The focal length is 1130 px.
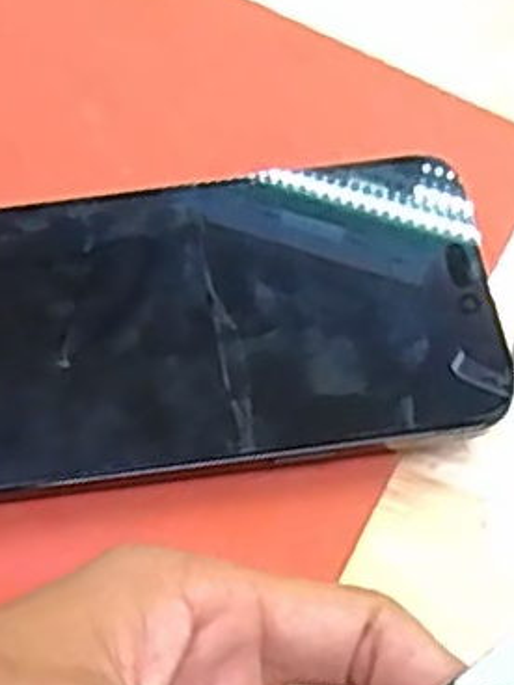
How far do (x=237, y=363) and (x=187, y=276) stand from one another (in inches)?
1.07

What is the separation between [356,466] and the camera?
11.39 inches

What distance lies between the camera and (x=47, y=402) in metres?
0.274

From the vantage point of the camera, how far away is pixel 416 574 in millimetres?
292

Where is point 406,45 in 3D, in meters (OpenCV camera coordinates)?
(0.045, -0.090, 0.347)

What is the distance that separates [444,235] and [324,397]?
5.8 cm

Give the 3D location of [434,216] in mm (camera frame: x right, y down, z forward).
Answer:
(47, -33, 304)

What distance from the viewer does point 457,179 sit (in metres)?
0.315

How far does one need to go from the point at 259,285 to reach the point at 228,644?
0.108 meters

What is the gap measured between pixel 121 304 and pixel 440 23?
0.469ft

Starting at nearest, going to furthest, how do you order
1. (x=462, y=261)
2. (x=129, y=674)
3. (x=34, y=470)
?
(x=129, y=674) < (x=34, y=470) < (x=462, y=261)

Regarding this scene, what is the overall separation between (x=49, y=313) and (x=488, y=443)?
12.1cm

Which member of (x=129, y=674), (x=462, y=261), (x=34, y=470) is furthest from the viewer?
(x=462, y=261)

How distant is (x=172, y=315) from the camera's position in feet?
0.936

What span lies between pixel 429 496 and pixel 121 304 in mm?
95

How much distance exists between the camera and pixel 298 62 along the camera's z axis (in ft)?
1.088

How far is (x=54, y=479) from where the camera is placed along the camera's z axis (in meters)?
0.270

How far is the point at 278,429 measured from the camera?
27.7cm

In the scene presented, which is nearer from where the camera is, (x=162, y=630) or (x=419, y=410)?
(x=162, y=630)

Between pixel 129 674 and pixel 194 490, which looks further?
pixel 194 490

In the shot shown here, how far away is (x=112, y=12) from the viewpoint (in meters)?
0.331

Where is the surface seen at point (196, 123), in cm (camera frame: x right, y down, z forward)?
(-1.7, -6.1, 31.6)

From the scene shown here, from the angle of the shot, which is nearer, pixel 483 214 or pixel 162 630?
pixel 162 630
